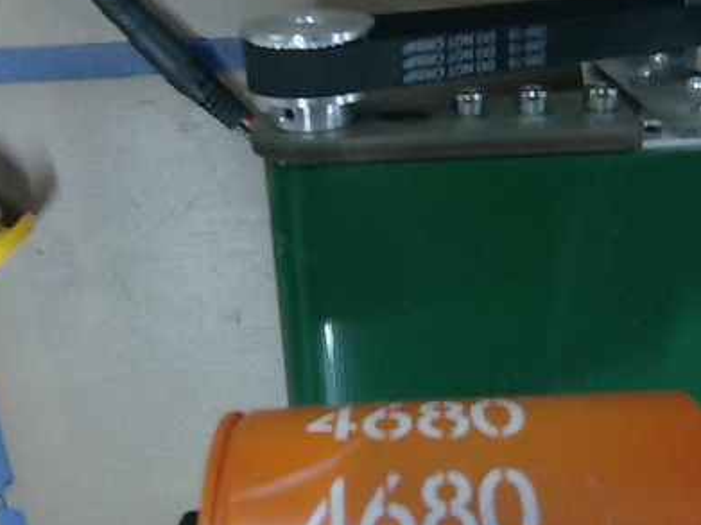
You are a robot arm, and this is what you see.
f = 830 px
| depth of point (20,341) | 10.9in |
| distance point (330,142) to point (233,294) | 4.3in |
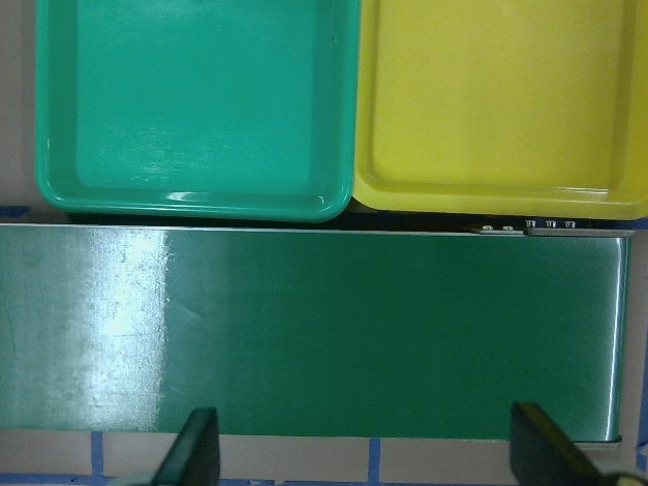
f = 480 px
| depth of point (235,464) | 16.9in |
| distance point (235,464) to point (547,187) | 14.3in |
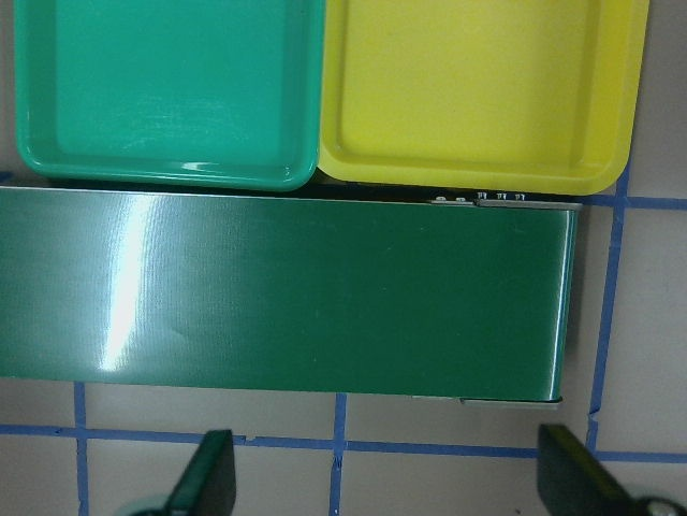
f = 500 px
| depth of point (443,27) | 16.4in |
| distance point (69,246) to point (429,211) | 10.9in |
